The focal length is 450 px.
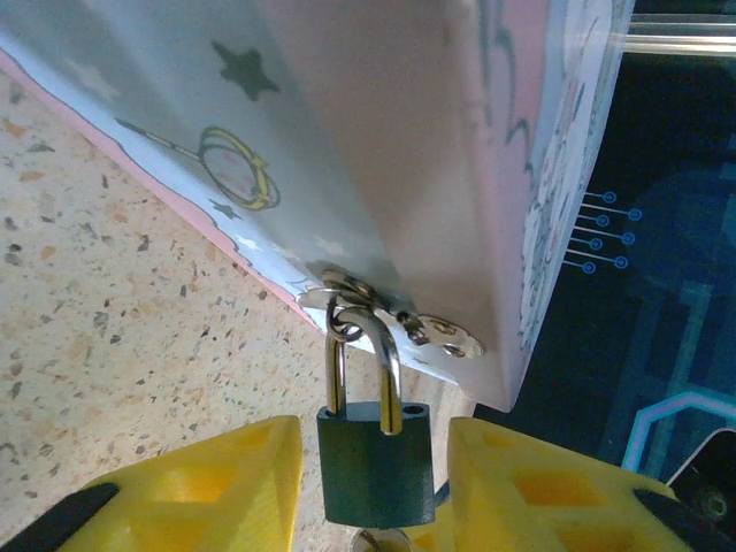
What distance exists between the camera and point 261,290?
135 millimetres

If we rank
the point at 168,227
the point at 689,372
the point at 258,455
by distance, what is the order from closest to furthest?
the point at 258,455
the point at 168,227
the point at 689,372

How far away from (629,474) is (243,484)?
5.7cm

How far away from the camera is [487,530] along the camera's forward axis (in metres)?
0.07

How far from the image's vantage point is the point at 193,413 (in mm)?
123

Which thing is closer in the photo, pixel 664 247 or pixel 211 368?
pixel 211 368

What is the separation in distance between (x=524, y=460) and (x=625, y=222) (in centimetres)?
68.8

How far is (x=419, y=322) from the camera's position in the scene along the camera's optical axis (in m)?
0.09

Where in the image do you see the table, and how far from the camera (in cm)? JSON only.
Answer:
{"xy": [127, 345], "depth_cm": 9.8}

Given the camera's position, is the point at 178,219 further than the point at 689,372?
No

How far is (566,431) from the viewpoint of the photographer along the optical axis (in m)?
0.63

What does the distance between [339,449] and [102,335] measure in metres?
0.06

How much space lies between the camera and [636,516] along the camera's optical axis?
0.06 meters

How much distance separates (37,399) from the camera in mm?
84

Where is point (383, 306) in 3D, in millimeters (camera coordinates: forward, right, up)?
(93, 3, -6)

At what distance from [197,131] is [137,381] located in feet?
0.23

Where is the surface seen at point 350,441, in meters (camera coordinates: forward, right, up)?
(0.093, -0.004, -0.034)

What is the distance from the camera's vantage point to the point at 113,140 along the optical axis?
76mm
